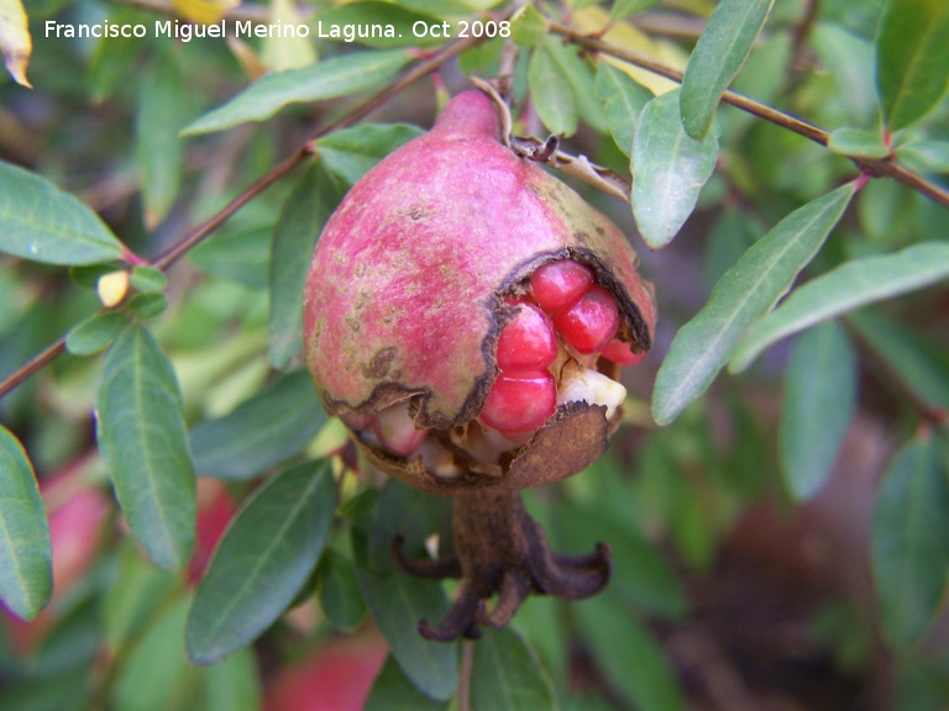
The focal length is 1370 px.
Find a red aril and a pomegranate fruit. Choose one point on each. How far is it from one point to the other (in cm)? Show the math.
Red aril: at (520, 400), depth ≈ 17.9 cm
Pomegranate fruit: at (478, 343), depth ≈ 17.4 cm
Gap across the image ≈ 0.9 cm
Depth gap = 17.9 - 17.4 = 0.5 cm
Total distance = √(gap across the image² + depth gap²) = √(0.9² + 0.5²) = 1.0 cm
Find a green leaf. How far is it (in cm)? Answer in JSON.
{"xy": [148, 447], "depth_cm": 20.5}
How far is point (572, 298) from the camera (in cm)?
18.2
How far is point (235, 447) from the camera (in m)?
0.234
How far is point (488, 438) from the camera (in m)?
0.187
